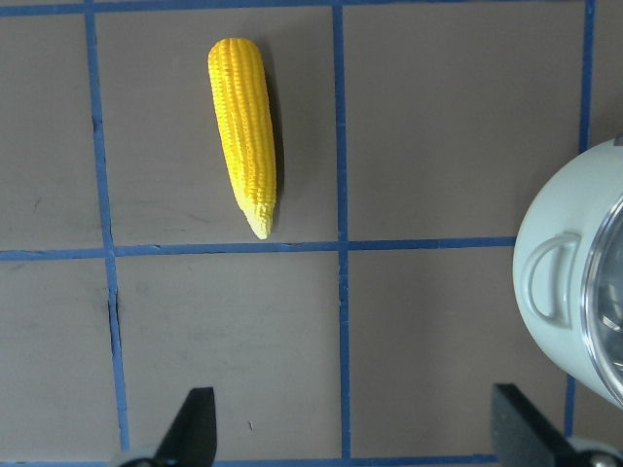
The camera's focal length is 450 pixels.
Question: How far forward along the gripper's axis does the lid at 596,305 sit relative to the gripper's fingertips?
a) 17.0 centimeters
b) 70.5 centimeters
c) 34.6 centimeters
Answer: a

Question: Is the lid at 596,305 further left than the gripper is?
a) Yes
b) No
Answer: b

